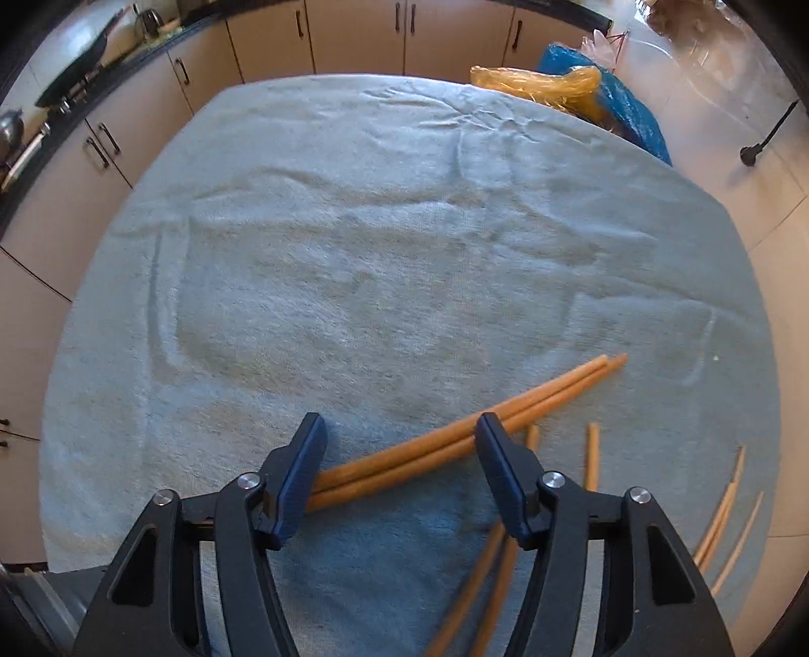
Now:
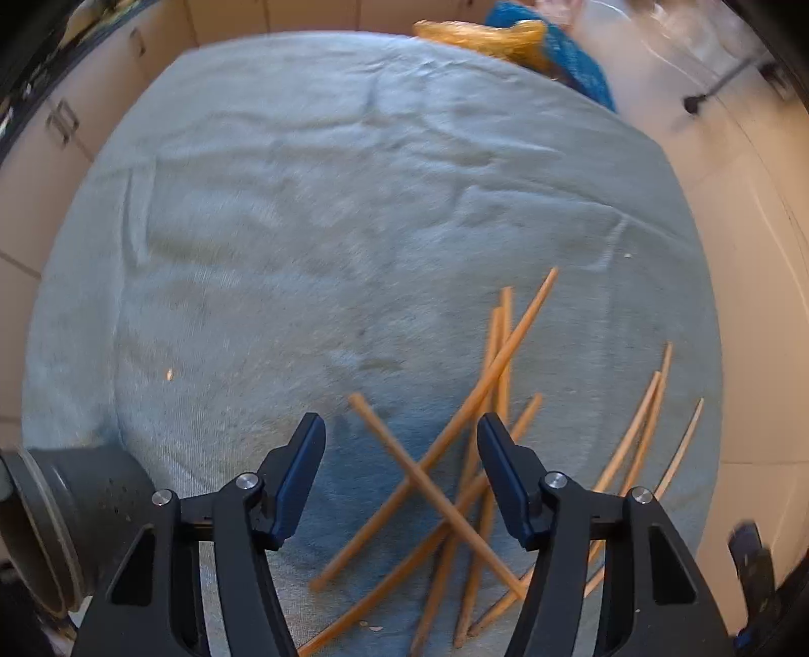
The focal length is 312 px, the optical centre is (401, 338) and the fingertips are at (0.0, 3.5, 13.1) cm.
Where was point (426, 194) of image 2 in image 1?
[535, 307]
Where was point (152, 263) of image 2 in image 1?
[186, 368]
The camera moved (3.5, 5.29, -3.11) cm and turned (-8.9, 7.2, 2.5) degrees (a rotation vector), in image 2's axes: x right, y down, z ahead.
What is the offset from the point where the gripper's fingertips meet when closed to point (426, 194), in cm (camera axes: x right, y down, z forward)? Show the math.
In image 1: (535, 307)
Lens distortion: too large to triangulate
Estimated depth ≈ 19.6 cm
Right of the camera ≈ 1.7 cm
Down from the camera ≈ -9.8 cm
Offset = (right, down, depth) - fingertips = (1.7, -9.8, 19.6) - (0.0, 3.5, 13.1) = (1.7, -13.3, 6.5) cm
Is that point where the fingertips would close? no
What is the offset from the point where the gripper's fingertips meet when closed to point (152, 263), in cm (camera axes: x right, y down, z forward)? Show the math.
In image 1: (186, 368)
Lens distortion: too large to triangulate
Estimated depth ≈ 15.9 cm
Right of the camera ≈ -17.2 cm
Down from the camera ≈ -5.2 cm
Offset = (right, down, depth) - fingertips = (-17.2, -5.2, 15.9) - (0.0, 3.5, 13.1) = (-17.2, -8.7, 2.8) cm
Is that point where the fingertips would close? no
